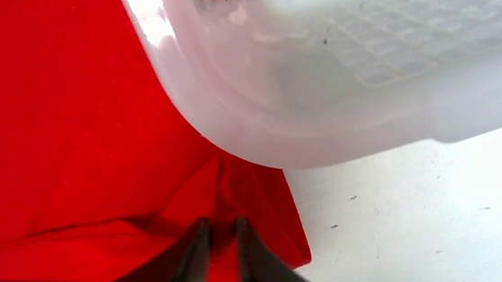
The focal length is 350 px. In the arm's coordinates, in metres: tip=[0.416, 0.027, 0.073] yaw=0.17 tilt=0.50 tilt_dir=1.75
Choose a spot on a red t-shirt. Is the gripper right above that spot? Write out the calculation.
Red t-shirt: pixel (67, 128)
Going straight down, the gripper lands at: (227, 180)
Error right in the image ≈ -0.087 m
Error up in the image ≈ 0.029 m
Image right, in the arm's axes = (cos(yaw), sin(yaw)) = (cos(0.17), sin(0.17)) = (0.986, 0.169)
Image up, in the arm's axes = (-sin(yaw), cos(yaw)) = (-0.169, 0.986)
Move = error right * image right + error up * image up = -0.087 * (0.986, 0.169) + 0.029 * (-0.169, 0.986) = (-0.091, 0.014) m
Goal = tip + move = (0.416, 0.027) + (-0.091, 0.014) = (0.325, 0.041) m
Distance to move = sqrt((-0.091)^2 + 0.014^2) = 0.092 m
Lined up (within 0.02 m)? 0.092 >= 0.02, so no
